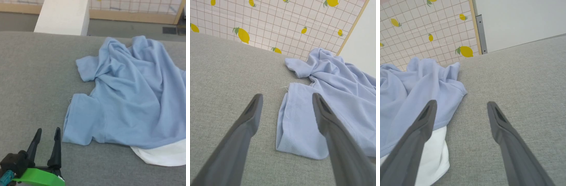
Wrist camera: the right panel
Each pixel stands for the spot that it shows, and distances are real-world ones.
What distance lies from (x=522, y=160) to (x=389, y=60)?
3.474 ft

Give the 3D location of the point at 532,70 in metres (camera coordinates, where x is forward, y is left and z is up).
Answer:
(0.280, -0.123, 0.047)

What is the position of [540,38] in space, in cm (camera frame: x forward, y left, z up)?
(102.0, -50.8, 41.7)

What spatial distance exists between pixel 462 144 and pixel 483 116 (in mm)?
54

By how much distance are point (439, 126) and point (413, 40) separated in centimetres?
81.1

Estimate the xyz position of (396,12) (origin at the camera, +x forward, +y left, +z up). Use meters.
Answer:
(0.690, 0.455, 0.482)

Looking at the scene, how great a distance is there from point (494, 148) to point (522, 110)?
2.98 inches

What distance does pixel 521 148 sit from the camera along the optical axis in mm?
71

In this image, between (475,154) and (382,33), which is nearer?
(475,154)

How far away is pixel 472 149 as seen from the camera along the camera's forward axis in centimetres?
15.9

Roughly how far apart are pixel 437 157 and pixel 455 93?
0.109 meters

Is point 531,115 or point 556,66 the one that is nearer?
point 531,115

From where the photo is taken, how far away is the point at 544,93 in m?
0.224

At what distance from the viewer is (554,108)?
0.651 feet

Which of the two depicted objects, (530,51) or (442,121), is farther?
(530,51)

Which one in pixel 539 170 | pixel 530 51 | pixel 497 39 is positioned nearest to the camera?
pixel 539 170

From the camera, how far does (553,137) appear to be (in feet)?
0.543

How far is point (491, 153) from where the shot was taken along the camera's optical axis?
15.2 cm

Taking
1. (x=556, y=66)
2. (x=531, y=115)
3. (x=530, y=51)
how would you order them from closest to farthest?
(x=531, y=115) < (x=556, y=66) < (x=530, y=51)

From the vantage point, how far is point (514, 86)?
0.809 feet

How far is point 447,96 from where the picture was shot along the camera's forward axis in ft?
0.728

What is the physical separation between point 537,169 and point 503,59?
0.309 m

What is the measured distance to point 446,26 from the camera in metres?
0.764
